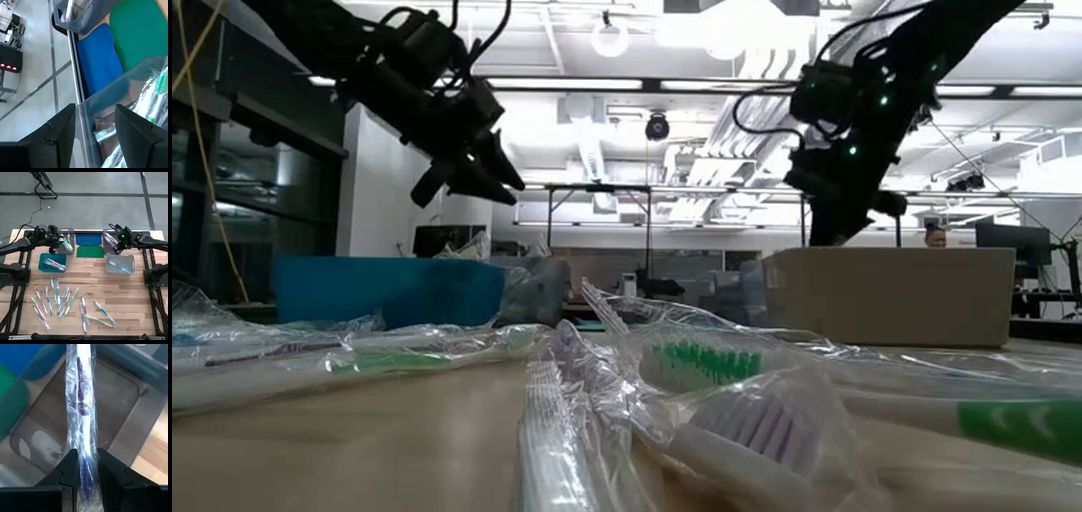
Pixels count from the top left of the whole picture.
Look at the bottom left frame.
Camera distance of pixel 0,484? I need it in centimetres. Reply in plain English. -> From where the picture was taken, pixel 0,484 is about 17.2 centimetres away.
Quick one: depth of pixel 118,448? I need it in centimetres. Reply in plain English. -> Pixel 118,448 lies at roughly 19.9 centimetres from the camera.
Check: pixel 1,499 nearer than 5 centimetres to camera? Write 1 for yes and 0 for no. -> 1
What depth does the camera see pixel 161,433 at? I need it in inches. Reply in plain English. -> From where the picture was taken, pixel 161,433 is about 8.2 inches away.
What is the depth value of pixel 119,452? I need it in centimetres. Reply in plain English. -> The camera is separated from pixel 119,452 by 19.8 centimetres.
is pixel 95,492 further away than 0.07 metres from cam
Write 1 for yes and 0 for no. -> 1
